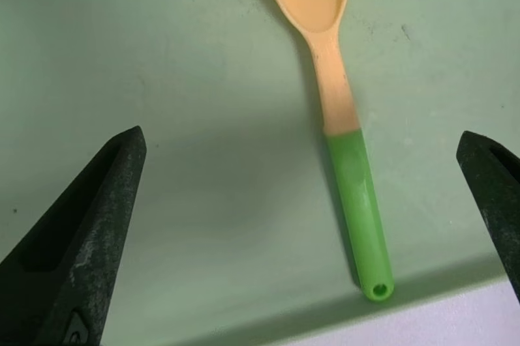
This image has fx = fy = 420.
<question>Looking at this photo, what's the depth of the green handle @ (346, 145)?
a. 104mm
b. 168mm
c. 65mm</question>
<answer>b</answer>
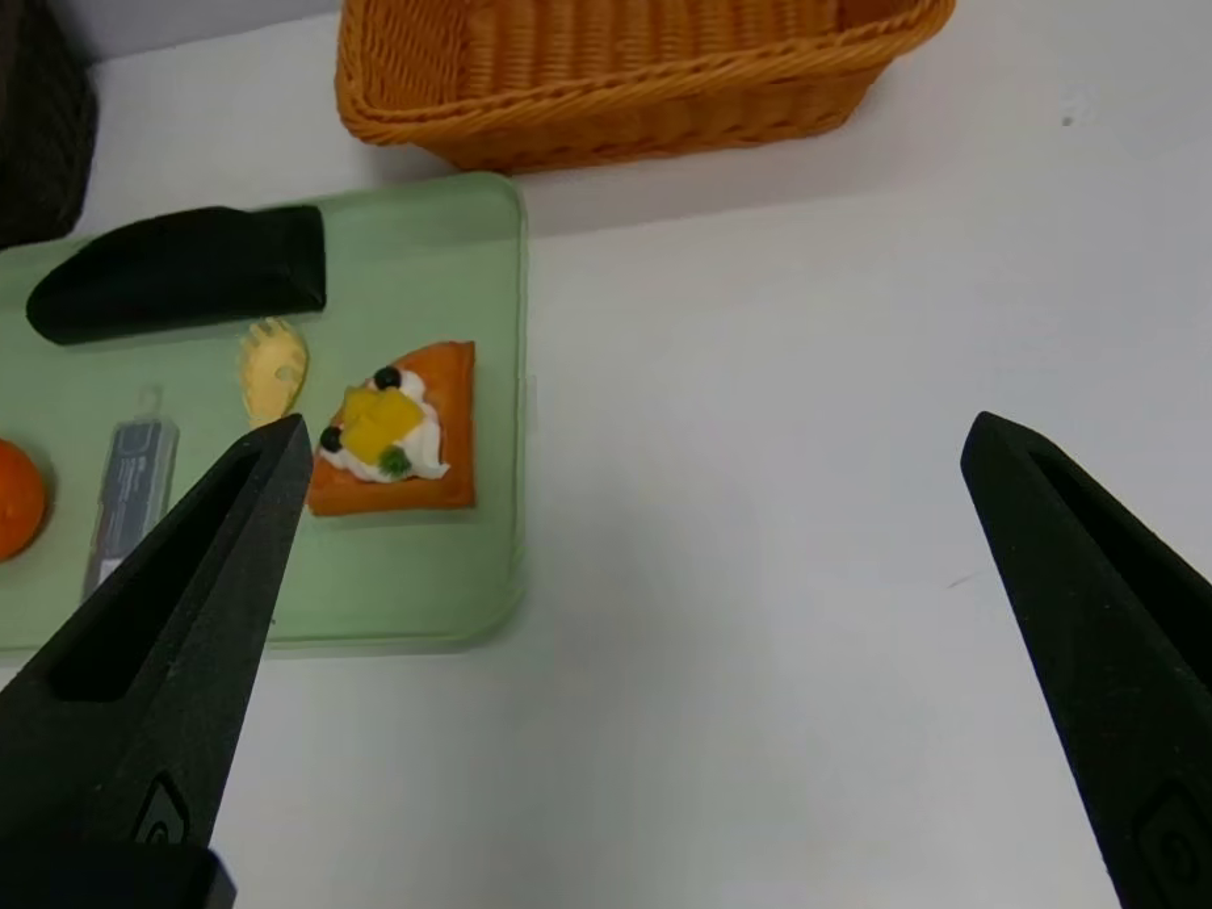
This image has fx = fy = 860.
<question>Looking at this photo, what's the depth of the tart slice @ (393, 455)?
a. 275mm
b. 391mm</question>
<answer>b</answer>
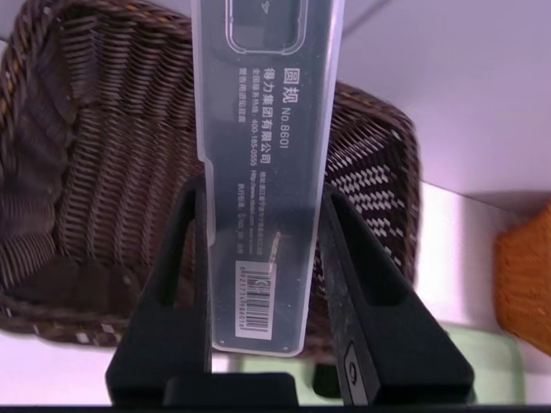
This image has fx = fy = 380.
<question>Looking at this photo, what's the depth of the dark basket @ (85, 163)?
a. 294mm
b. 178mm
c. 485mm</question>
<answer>a</answer>
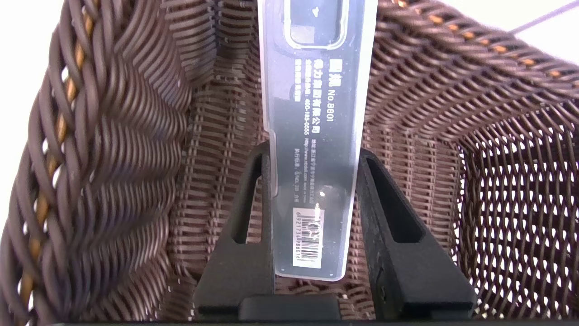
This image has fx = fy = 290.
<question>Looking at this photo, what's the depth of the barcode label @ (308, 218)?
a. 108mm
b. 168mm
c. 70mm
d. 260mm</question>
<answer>b</answer>
